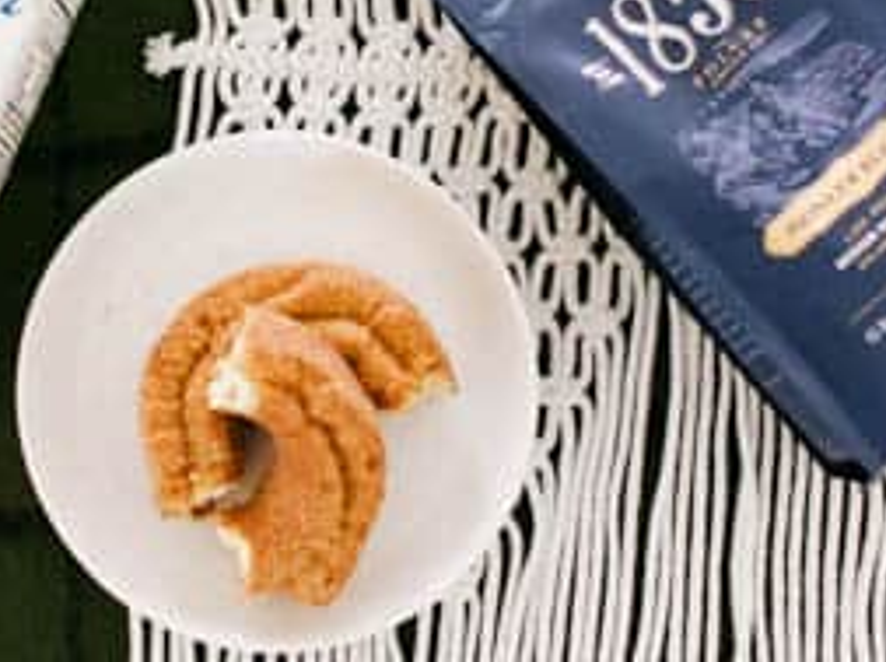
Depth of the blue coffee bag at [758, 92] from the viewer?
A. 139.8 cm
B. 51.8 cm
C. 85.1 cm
C
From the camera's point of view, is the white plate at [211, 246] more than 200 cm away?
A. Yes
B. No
B
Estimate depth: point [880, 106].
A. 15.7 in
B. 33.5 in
B
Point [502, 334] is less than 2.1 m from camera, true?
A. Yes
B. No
A
